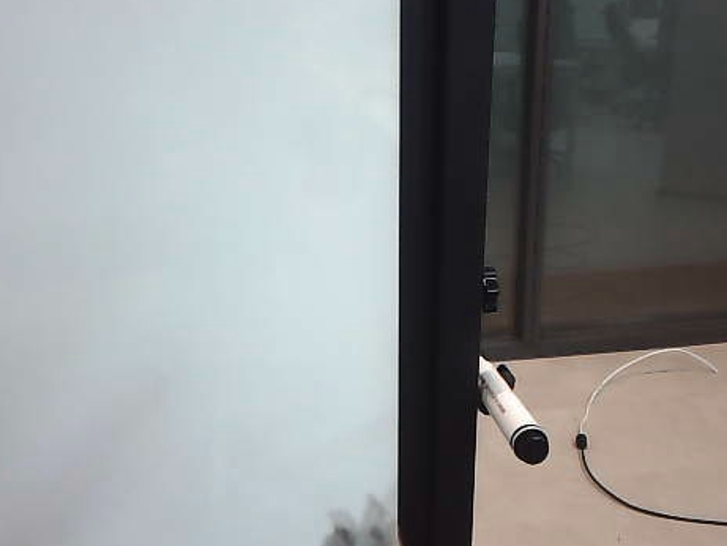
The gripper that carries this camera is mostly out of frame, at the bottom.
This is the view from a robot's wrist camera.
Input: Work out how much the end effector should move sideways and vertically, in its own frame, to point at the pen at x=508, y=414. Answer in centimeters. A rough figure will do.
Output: 4 cm to the right, then 14 cm down
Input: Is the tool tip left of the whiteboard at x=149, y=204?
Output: No
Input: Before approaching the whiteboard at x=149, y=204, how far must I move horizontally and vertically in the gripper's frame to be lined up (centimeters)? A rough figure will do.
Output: 11 cm to the left, then 5 cm down
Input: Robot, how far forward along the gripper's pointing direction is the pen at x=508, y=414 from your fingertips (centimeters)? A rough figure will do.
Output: Roughly 17 cm
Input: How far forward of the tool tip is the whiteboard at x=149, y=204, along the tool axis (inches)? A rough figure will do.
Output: Roughly 8 in
